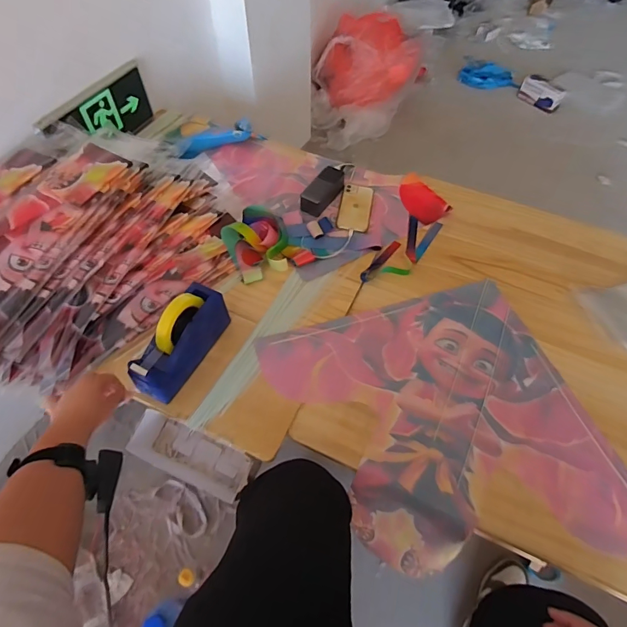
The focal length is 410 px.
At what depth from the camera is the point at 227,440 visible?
27.48 inches

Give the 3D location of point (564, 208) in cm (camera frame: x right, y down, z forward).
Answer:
(135.0, -56.7, 222.8)

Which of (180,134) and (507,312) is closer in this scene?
(507,312)

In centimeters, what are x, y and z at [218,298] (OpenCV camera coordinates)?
(-17.4, -2.8, 75.9)

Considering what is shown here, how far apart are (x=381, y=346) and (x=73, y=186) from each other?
0.69m

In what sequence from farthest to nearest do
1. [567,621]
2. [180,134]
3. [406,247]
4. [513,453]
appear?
[180,134], [406,247], [513,453], [567,621]

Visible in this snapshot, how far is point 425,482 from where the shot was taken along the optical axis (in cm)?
67.0

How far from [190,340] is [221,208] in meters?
0.39

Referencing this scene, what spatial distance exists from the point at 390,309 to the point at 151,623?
770 millimetres

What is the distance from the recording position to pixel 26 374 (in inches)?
28.70

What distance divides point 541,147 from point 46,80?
2.34 metres

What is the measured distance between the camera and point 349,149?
1.99m

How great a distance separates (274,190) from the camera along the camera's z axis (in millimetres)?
1050

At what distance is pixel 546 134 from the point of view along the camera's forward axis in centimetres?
225.5

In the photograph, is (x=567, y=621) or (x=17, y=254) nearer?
(x=567, y=621)

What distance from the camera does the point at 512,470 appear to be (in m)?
0.69

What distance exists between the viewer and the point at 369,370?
0.79 m

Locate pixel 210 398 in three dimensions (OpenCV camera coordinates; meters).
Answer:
(-0.185, 0.152, 0.745)

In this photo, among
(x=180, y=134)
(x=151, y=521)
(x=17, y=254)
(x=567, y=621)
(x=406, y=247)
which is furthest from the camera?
(x=180, y=134)

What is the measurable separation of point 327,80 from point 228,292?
59.57 inches

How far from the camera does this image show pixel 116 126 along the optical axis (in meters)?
1.09

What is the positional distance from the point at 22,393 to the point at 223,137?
2.444 ft
